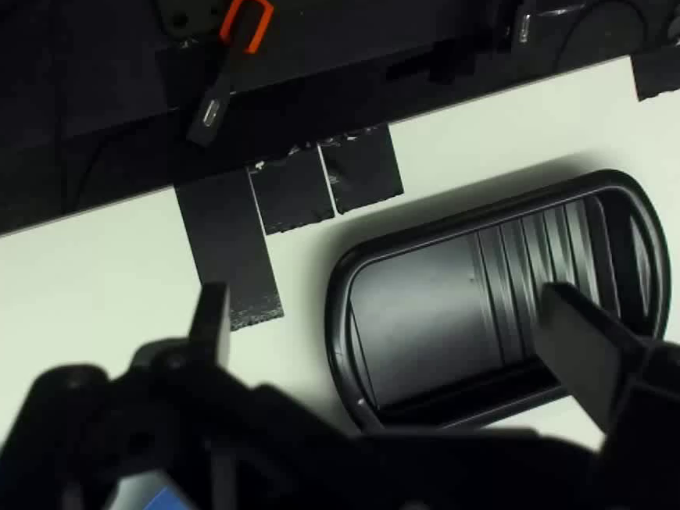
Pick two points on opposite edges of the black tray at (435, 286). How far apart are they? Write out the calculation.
Real size ≈ 26.1 cm
Edges: (329, 361), (667, 259)
Size in the image = √((667 − 329)² + (361 − 259)²) = 353 px
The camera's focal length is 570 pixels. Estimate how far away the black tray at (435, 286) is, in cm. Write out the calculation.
Depth = focal length × real size / size in the image = 570 × 26.1 / 353 = 42.1 cm
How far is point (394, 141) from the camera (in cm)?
40.2
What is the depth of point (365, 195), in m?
0.404
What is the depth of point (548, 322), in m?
0.153
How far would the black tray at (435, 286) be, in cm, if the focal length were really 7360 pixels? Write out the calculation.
Depth = focal length × real size / size in the image = 7360 × 26.1 / 353 = 544.2 cm
